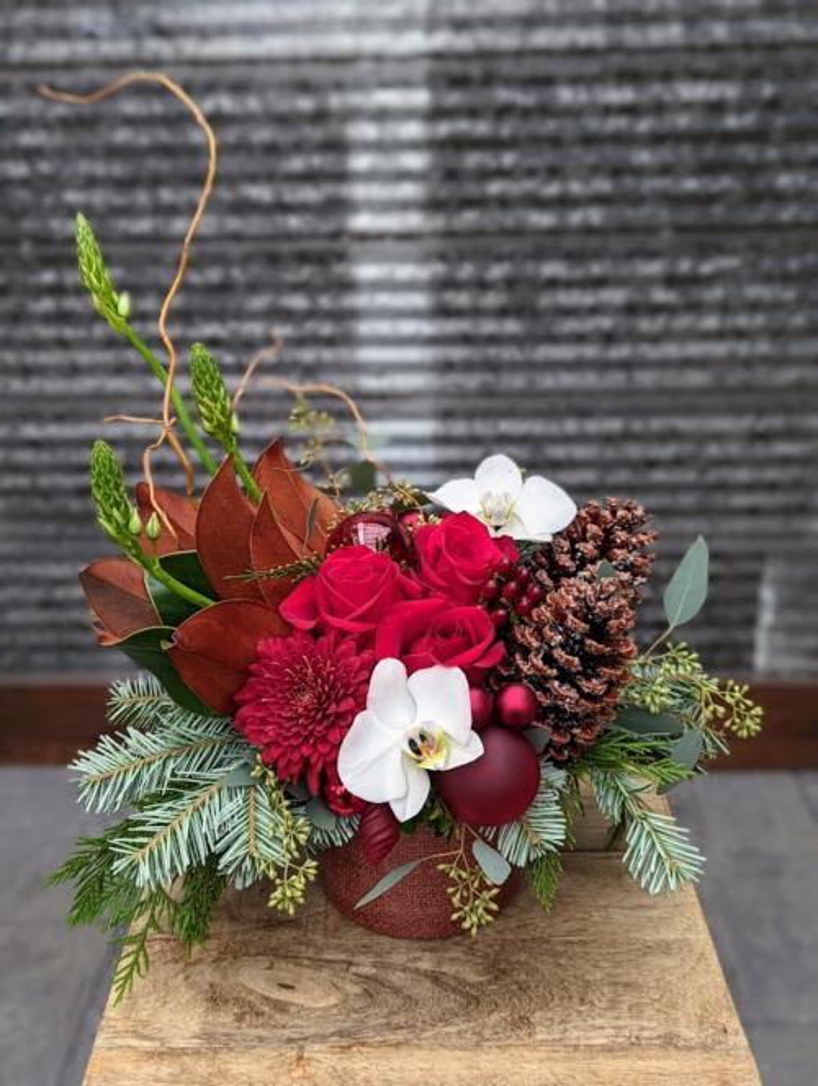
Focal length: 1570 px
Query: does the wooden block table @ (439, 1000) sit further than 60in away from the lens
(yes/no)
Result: no
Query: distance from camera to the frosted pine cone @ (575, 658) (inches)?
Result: about 34.1in
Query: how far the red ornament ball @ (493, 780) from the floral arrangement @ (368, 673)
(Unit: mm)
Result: about 91mm
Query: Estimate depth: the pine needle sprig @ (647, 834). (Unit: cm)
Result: about 89.8cm
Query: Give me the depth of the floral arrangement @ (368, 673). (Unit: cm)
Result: about 87.0cm
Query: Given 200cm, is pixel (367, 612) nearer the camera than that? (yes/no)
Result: yes
